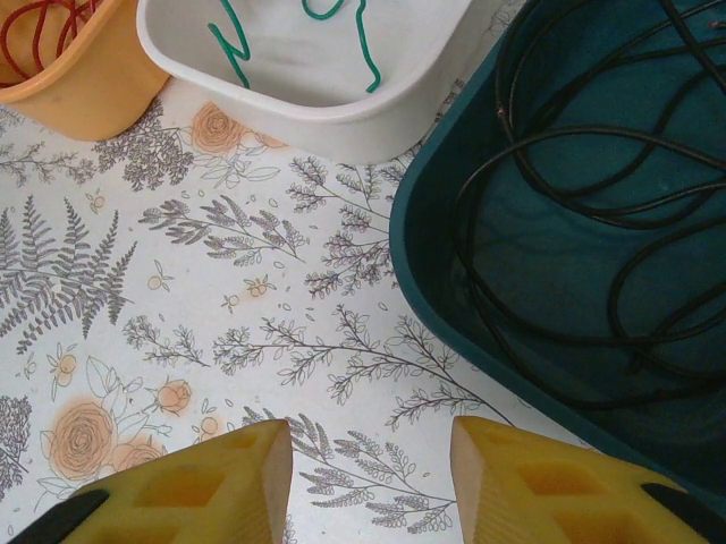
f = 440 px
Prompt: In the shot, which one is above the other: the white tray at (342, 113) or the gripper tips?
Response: The white tray at (342, 113).

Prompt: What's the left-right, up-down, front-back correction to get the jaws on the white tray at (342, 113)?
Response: Left 0.010 m; up 0.054 m; forward 0.115 m.

